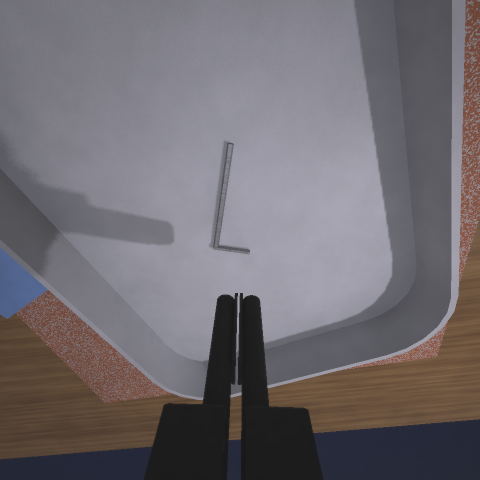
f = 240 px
The tray located at <141, 155> is located eleven centimetres from the end effector's fingertips.
In this image, the depth of the hex key located at <222, 204> is roughly sixteen centimetres.
The hand-frame displacement from the fingertips to the surface at <271, 341> is three centimetres to the right, eleven centimetres down and six centimetres forward.
In the wrist camera image, the vertical offset of the hex key located at <222, 204> from the gripper's pointing line is four centimetres up.
